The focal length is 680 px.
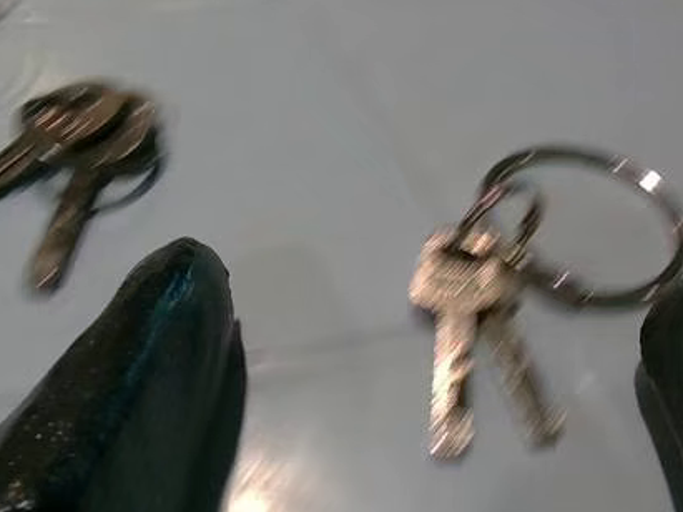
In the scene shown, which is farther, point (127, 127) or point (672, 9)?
point (672, 9)

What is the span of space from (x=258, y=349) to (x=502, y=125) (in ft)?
0.246

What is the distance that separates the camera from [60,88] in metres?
0.144

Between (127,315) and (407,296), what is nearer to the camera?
(127,315)

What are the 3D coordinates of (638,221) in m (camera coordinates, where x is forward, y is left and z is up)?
(0.129, -0.059, 0.007)

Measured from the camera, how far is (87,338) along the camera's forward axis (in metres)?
0.075

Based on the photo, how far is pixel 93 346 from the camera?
2.85 inches

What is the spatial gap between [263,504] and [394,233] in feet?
0.178

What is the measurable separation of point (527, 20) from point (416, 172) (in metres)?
0.067

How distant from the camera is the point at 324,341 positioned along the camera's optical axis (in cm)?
11.0

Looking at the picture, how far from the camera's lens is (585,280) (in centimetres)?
11.9

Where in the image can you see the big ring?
(592, 221)

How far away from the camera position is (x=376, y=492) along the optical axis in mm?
94

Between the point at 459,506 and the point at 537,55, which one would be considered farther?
the point at 537,55

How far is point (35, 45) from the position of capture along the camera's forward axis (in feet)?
0.523

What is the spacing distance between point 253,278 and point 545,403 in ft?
0.175

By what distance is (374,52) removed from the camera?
0.163m

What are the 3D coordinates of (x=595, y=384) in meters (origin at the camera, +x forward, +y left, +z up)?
(0.105, -0.041, -0.021)
